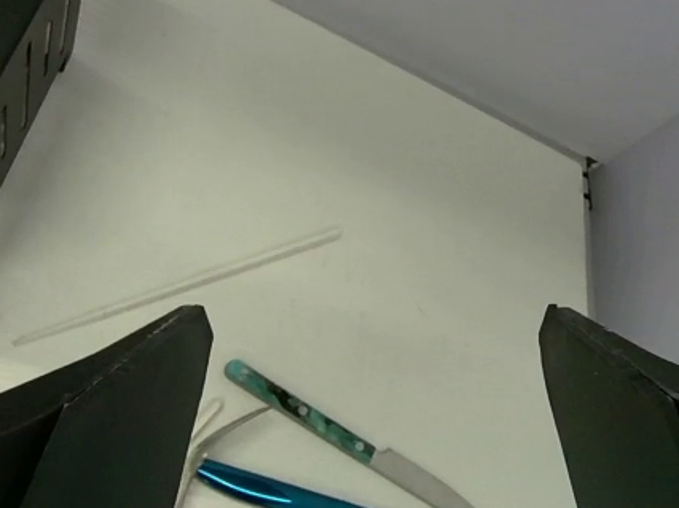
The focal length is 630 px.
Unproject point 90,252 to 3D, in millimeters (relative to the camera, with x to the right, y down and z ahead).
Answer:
(-156, -1, 400)

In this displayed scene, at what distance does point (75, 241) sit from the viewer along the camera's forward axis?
0.399 m

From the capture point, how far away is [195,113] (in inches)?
18.69

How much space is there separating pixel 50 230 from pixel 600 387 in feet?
1.202

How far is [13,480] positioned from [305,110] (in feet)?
1.549

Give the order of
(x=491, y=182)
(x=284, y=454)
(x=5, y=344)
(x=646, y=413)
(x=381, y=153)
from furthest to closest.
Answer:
(x=491, y=182) > (x=381, y=153) > (x=284, y=454) > (x=5, y=344) > (x=646, y=413)

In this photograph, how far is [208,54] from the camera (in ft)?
1.646

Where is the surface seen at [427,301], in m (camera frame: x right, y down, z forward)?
(0.071, 0.038, 0.503)

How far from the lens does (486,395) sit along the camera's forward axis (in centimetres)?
49.3

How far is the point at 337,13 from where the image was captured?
22.61 inches

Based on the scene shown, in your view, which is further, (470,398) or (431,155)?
(431,155)

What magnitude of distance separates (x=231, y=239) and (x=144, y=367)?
1.113 feet

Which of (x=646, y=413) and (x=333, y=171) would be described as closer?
(x=646, y=413)

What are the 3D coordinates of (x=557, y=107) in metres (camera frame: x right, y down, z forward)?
(0.223, -0.150, 0.628)

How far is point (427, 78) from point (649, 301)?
30.2cm

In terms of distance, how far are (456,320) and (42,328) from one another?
0.301 meters

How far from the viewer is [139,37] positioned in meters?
0.479

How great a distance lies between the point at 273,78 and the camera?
522 mm

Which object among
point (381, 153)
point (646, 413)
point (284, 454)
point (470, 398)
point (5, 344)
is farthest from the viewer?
point (381, 153)

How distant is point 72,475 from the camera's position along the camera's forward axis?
0.287ft

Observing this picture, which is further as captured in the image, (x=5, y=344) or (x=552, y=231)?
(x=552, y=231)

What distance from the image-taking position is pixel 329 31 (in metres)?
0.573
